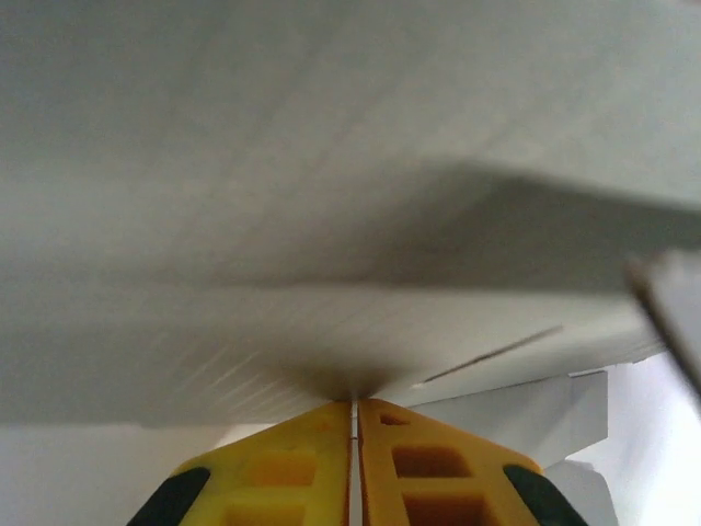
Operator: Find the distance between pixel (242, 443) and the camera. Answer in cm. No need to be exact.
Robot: Pixel (242, 443) sits about 7 centimeters away.
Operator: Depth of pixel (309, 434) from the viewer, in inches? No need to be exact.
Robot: Around 3 inches.
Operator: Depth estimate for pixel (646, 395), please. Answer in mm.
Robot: About 274 millimeters from the camera.
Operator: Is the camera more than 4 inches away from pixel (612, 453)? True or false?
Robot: True
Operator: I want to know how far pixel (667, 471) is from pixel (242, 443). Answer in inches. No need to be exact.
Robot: Looks like 14 inches.
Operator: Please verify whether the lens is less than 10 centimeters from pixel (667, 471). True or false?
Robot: False
